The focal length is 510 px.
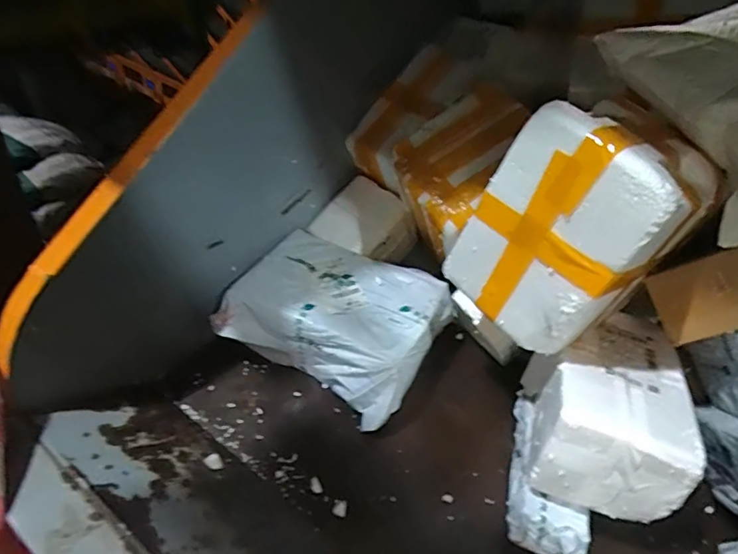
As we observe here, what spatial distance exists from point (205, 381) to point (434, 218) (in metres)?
0.433

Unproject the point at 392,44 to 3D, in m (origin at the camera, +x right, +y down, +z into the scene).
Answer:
(0.041, -0.407, 0.890)

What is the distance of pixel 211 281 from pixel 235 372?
148 millimetres

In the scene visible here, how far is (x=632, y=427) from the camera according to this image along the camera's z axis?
546 millimetres

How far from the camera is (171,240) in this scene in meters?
0.674

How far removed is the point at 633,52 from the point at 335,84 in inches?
17.79

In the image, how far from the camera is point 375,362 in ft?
2.299

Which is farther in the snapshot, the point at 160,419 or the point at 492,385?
the point at 492,385

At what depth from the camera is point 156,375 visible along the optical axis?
762 mm

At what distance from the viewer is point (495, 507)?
0.671 metres

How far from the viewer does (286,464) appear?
2.264 feet

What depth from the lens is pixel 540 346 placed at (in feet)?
1.986

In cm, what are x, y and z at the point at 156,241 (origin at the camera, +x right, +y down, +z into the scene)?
(-27.2, -4.6, 65.1)

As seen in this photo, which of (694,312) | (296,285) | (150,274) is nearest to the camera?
(694,312)

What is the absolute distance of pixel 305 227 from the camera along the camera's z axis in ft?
2.968

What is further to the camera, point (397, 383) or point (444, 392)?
point (444, 392)

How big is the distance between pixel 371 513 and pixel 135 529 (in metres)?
0.280

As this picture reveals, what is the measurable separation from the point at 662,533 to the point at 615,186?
483 millimetres

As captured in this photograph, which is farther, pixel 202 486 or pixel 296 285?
pixel 296 285

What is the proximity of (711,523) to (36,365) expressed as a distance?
35.13 inches

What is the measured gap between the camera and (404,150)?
0.781 m

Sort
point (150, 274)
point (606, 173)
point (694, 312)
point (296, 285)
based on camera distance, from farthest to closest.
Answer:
point (296, 285), point (150, 274), point (694, 312), point (606, 173)

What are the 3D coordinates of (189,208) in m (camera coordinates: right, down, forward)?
(-0.238, -0.090, 0.673)
